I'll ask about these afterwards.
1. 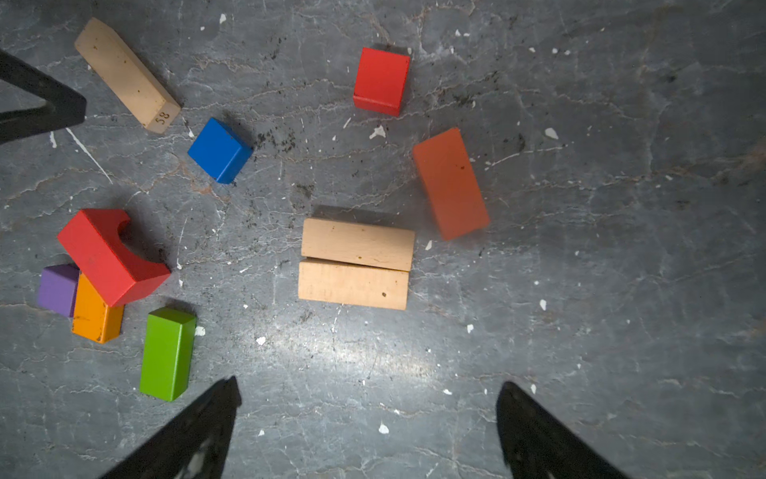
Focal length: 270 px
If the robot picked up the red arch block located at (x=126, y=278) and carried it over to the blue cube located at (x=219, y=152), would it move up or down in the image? up
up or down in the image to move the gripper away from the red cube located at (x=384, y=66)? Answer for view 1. down
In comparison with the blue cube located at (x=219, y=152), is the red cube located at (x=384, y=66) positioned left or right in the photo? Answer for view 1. right
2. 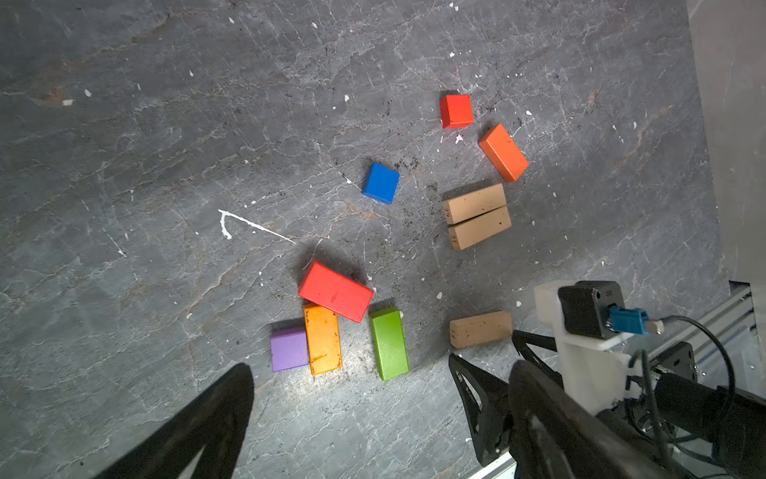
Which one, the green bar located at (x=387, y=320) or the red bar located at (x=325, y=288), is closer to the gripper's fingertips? the red bar
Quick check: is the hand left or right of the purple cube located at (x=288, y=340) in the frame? right
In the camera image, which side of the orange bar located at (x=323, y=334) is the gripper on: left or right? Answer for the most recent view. right
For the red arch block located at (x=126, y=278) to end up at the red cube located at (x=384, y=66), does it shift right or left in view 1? right
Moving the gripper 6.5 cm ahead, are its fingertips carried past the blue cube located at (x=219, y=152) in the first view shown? no
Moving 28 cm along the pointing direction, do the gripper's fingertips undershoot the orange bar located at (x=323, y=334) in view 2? no
